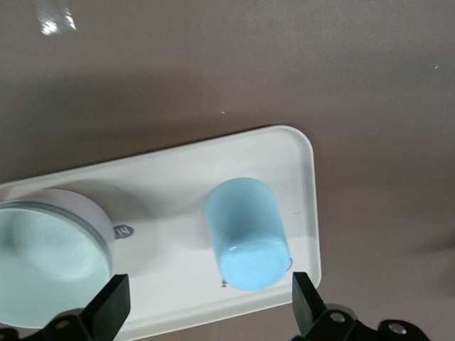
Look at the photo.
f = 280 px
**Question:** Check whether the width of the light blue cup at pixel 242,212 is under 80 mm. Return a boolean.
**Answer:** True

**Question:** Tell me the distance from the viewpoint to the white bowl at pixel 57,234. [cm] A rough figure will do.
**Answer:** ~25 cm.

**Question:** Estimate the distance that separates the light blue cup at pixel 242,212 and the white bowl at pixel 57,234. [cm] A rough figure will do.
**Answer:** ~17 cm.

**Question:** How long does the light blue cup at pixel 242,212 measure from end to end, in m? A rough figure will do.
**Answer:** ~0.10 m.

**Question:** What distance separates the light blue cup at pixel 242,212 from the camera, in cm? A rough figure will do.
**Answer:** ~22 cm.

